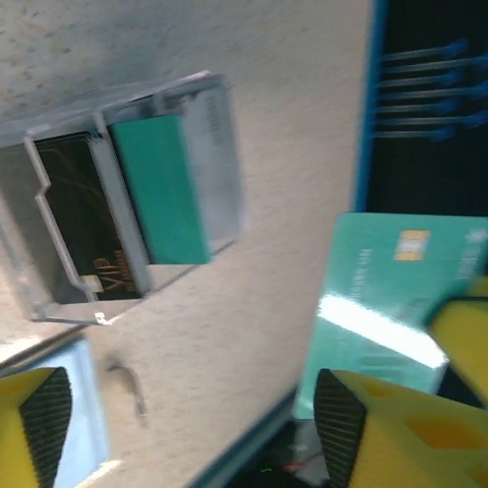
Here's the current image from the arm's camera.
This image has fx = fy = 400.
> Which sideways error, right or left from the camera's view, does the dark card at (80,219) have when the gripper is the reference?
Left.
> Suppose someone pokes the box at (106,203) so it slides right in the picture; does it go toward the centre or away from the centre of the frame?
Toward the centre.
